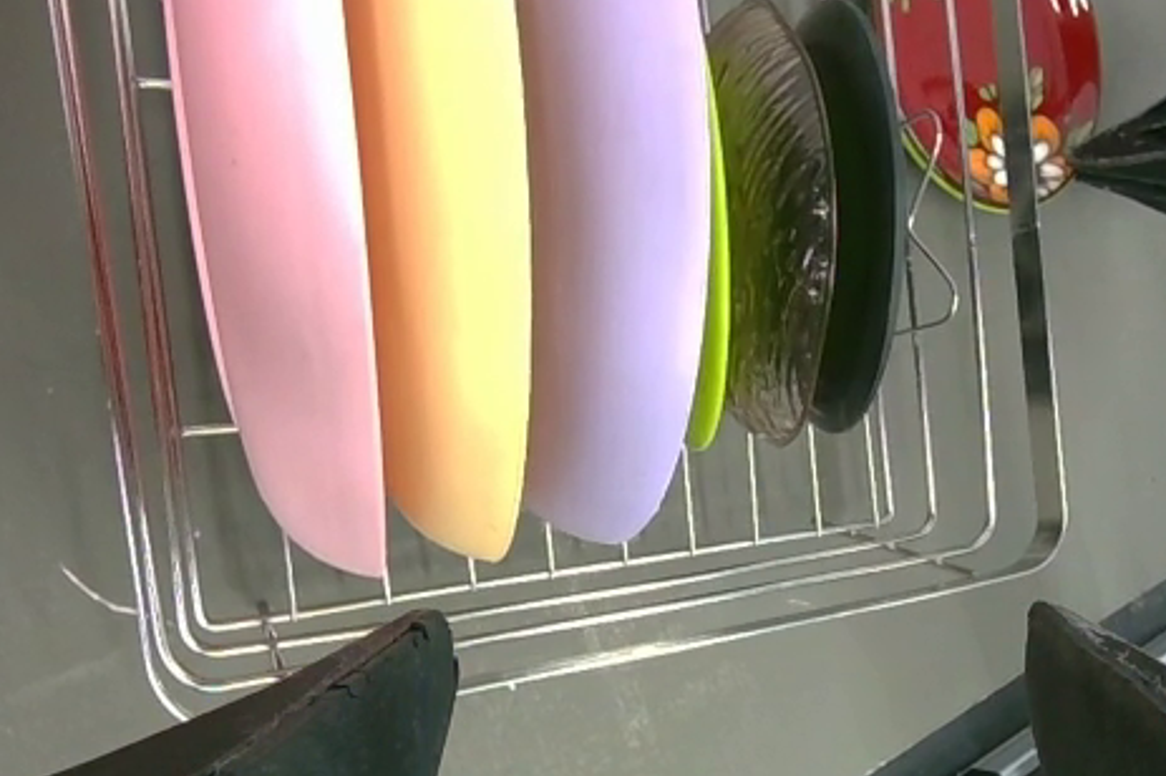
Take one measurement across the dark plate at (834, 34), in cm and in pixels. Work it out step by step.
True size ≈ 13.1 cm
Edges: (848, 3), (862, 416)
Apparent size = sqrt((862 - 848)^2 + (416 - 3)^2) = 413 px
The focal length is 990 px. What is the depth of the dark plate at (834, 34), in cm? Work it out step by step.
Distance from the camera = focal length * true size / apparent size = 990 * 13.1 / 413 = 31.4 cm
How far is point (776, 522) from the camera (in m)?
0.442
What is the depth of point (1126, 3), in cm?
56.3
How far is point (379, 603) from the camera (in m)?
0.357
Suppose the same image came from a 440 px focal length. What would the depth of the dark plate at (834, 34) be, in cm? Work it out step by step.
Distance from the camera = focal length * true size / apparent size = 440 * 13.1 / 413 = 14.0 cm
